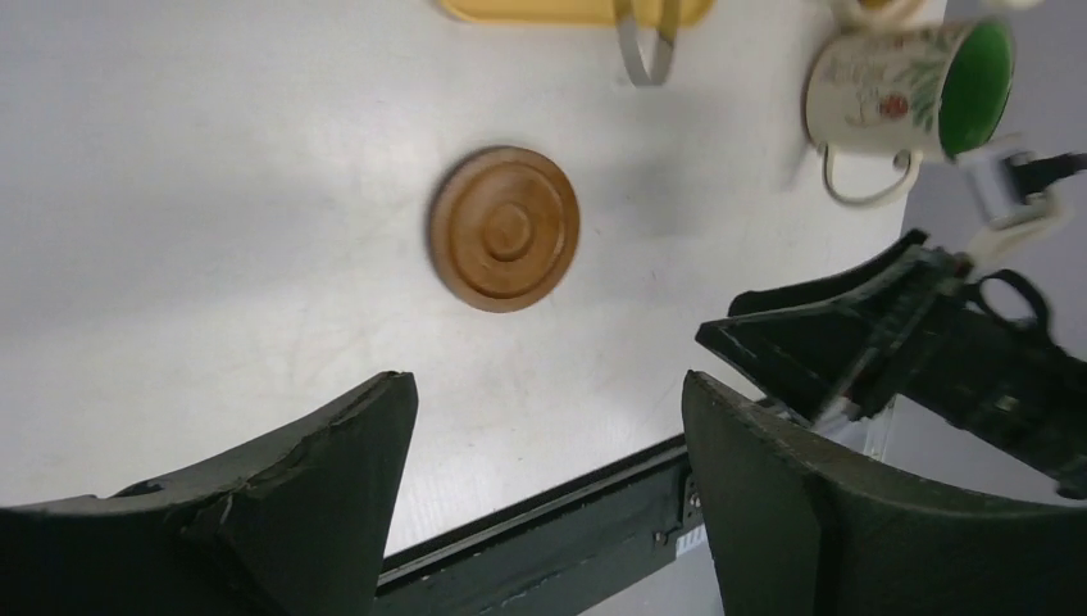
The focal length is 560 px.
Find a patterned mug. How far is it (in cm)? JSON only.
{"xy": [912, 86], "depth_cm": 41.0}
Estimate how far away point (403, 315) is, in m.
0.357
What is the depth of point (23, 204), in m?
0.247
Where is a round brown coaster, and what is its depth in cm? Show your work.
Position in the image: (504, 214)
Edge pixels: (504, 148), (504, 311)
Apparent span = 311 − 148 = 163 px
Actual span ≈ 10.7 cm
Depth = focal length × actual span / apparent span = 560 × 10.7 / 163 = 36.8 cm
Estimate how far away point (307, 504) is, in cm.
8.7
